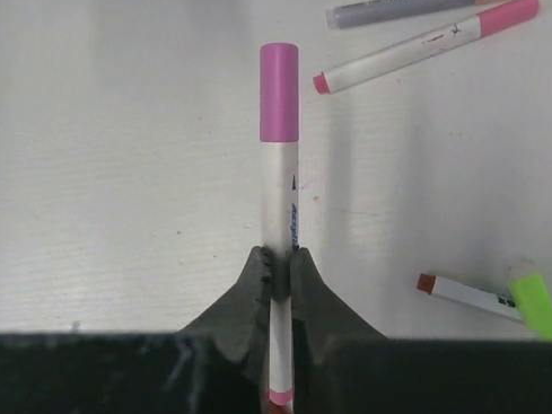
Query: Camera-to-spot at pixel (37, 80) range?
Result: 30.8 centimetres.
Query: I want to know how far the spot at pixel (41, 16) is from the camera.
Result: 31.4 centimetres.
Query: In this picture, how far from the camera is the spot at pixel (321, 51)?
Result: 25.7 centimetres.
